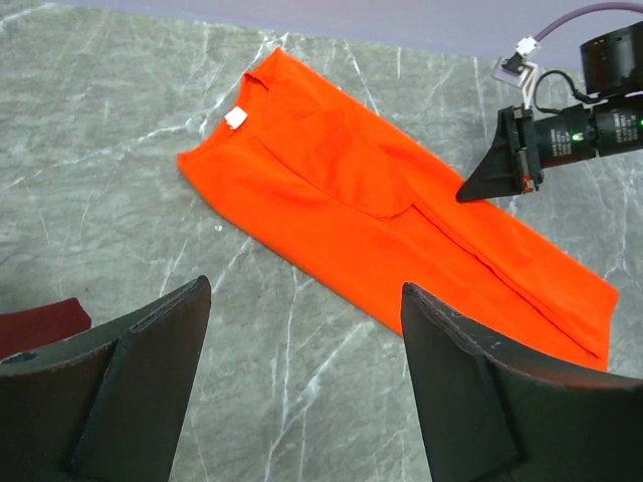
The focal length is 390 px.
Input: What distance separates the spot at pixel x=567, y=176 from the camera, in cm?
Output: About 62.4 cm
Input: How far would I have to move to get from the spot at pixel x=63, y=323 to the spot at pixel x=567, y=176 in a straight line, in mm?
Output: About 692 mm
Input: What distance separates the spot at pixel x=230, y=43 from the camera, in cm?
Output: About 48.0 cm
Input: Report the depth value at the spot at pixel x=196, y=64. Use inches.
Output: About 17.8 in
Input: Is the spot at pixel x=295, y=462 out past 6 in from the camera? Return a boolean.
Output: True
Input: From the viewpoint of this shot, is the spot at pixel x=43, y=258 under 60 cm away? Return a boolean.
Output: True
